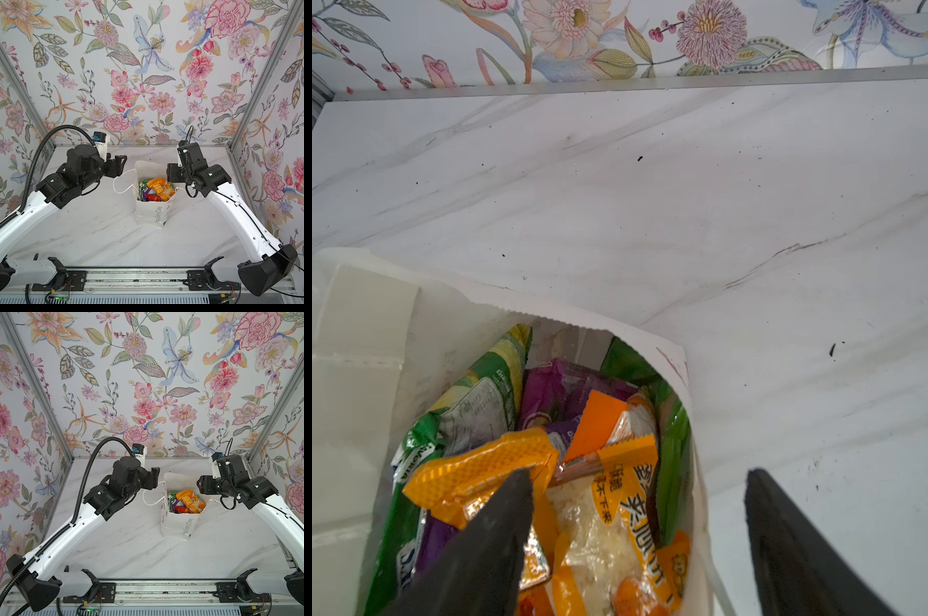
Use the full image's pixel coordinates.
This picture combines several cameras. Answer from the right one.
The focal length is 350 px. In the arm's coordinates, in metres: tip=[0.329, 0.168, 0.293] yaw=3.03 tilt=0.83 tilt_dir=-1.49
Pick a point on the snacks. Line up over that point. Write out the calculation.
Snacks: at (603, 512)
Spot straight below the gripper: (687, 440)
Error right in the picture ≈ -0.029 m
Error up in the picture ≈ -0.020 m
Picture right, in the arm's axes = (cos(yaw), sin(yaw)) = (cos(3.03), sin(3.03)) = (-0.994, 0.111)
Picture up, in the arm's axes = (-sin(yaw), cos(yaw)) = (-0.111, -0.994)
Move = error right × picture right + error up × picture up = -0.029 × (-0.994, 0.111) + (-0.020) × (-0.111, -0.994) = (0.031, 0.017) m
Target = tip + move = (0.329, 0.168) + (0.031, 0.017) = (0.360, 0.185) m
Distance to move = √(0.031² + 0.017²) = 0.035 m
Already lined up (within 0.02 m)? 0.035 ≥ 0.02, so no
